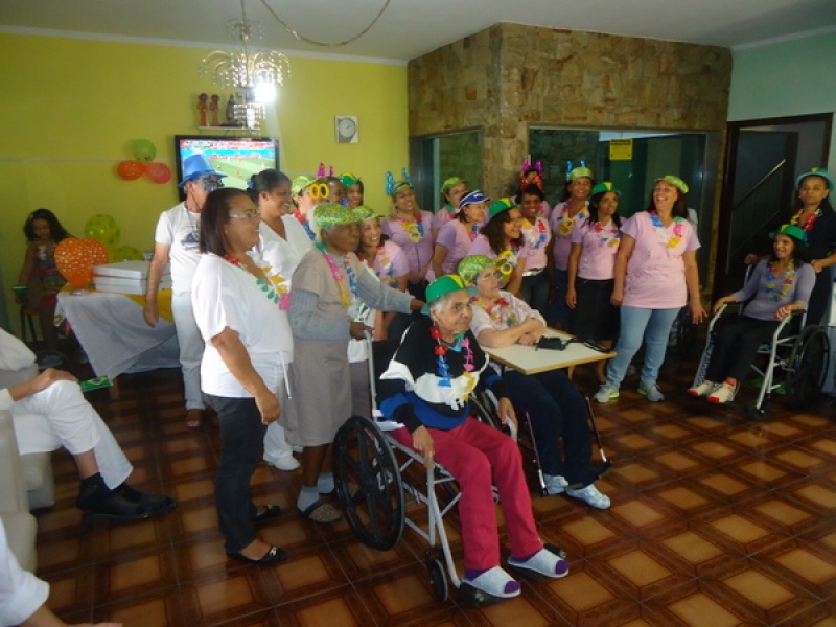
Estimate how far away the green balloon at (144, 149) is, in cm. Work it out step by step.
Opposite edges: (129, 150), (156, 150)
Physical span: about 24.7 cm
Span in pixels = 156 - 129 = 27 px
Focal length: about 600 px
Distance from the camera = focal length * physical span / span in pixels = 600 * 24.7 / 27 = 548.9 cm
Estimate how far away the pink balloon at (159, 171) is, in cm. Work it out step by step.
Opposite edges: (144, 172), (171, 173)
Physical span: about 25.9 cm
Span in pixels = sqrt((171 - 144)^2 + (173 - 172)^2) = 27 px
Distance from the camera = focal length * physical span / span in pixels = 600 * 25.9 / 27 = 575.6 cm
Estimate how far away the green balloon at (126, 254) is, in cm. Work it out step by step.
Opposite edges: (109, 255), (142, 252)
Physical span: about 28.9 cm
Span in pixels = sqrt((142 - 109)^2 + (255 - 252)^2) = 33 px
Distance from the camera = focal length * physical span / span in pixels = 600 * 28.9 / 33 = 525.5 cm
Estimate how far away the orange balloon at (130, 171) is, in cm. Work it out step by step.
Opposite edges: (115, 170), (145, 170)
Physical span: about 27.2 cm
Span in pixels = 145 - 115 = 30 px
Distance from the camera = focal length * physical span / span in pixels = 600 * 27.2 / 30 = 544.0 cm
